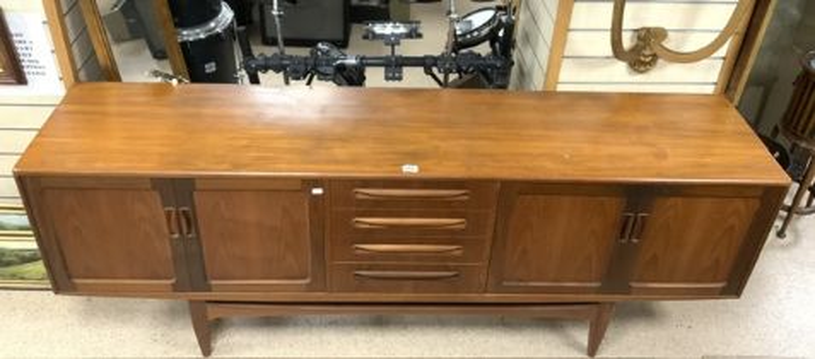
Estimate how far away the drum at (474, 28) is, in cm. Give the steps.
Endpoints: (453, 28), (503, 10)
Real size ≈ 20.6 cm
Apparent size = √((503 − 453)² + (28 − 10)²) = 53 px
Focal length ≈ 690 px
Depth = focal length × real size / apparent size = 690 × 20.6 / 53 = 268.2 cm
